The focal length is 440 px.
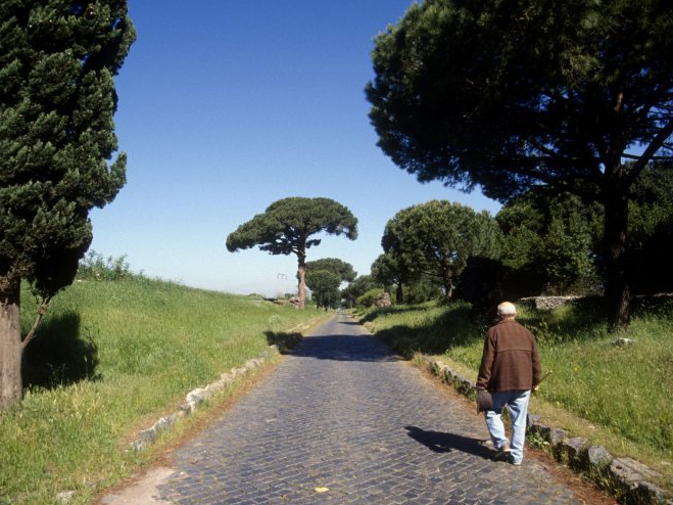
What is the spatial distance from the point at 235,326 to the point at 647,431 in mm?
15161

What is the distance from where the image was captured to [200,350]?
1181 centimetres

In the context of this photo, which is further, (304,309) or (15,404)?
(304,309)

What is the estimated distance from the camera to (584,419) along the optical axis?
6001mm

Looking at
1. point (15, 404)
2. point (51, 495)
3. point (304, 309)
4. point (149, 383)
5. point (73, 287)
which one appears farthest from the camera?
point (304, 309)

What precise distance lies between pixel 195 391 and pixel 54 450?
3162 mm

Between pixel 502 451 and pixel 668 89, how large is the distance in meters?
9.59

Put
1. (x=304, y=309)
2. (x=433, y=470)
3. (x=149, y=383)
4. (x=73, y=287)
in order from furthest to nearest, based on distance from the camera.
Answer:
(x=304, y=309) > (x=73, y=287) > (x=149, y=383) > (x=433, y=470)

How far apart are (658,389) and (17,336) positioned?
908 centimetres

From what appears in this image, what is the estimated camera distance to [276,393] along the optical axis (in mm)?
9028

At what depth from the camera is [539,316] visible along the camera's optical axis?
14.5 meters

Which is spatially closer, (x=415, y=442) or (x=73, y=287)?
(x=415, y=442)

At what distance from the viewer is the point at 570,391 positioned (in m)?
6.91

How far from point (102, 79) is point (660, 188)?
23282 millimetres

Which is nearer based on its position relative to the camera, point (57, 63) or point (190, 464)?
point (190, 464)

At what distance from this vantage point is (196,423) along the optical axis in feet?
21.8

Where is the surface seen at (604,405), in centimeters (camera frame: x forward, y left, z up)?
(604, -377, -216)

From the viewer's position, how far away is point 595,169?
11373 millimetres

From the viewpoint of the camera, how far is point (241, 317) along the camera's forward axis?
864 inches

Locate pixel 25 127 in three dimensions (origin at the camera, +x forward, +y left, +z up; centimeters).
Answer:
(590, 414, 165)

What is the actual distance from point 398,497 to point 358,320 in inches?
1521

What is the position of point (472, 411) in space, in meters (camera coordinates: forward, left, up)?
(7.66, -2.42, -2.84)

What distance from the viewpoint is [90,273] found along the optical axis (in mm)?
21155
